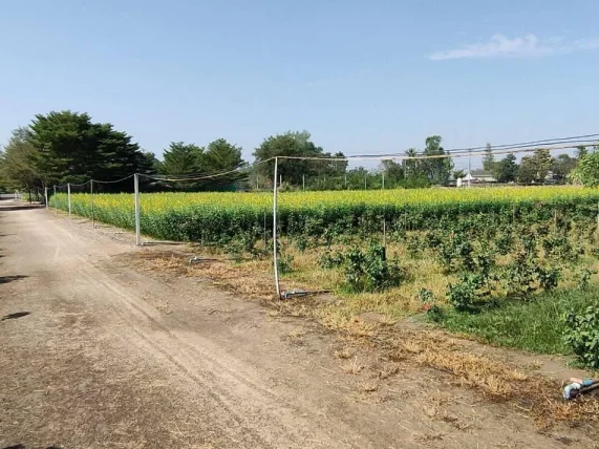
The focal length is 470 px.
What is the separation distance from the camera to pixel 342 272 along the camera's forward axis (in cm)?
991

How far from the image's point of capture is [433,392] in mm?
4411

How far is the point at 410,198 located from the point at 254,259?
12703mm

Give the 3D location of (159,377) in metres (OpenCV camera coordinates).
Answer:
(-1.44, 1.58, 4.86)

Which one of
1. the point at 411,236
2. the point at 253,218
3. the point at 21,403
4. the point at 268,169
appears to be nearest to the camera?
the point at 21,403

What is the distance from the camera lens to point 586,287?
7659mm

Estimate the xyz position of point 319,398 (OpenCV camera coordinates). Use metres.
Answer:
(0.18, 1.60, 4.34)

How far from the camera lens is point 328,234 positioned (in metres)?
14.1

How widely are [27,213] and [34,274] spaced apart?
98.4 feet

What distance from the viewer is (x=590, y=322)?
4.92 metres

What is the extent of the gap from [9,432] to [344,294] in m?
5.66

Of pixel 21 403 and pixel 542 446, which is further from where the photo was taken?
pixel 21 403

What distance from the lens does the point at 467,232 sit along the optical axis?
592 inches

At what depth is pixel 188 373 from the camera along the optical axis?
495 centimetres

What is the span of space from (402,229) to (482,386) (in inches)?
517

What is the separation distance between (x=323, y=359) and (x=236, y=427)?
1.76 m

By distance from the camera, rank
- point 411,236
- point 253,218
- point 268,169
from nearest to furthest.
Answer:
point 411,236 → point 253,218 → point 268,169

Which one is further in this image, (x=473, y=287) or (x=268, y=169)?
(x=268, y=169)

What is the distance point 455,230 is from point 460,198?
9.55m

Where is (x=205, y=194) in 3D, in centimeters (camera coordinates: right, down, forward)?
(-595, -186, 2988)

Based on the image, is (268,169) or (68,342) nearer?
(68,342)

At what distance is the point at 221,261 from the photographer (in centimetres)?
1247

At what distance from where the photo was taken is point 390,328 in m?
6.41
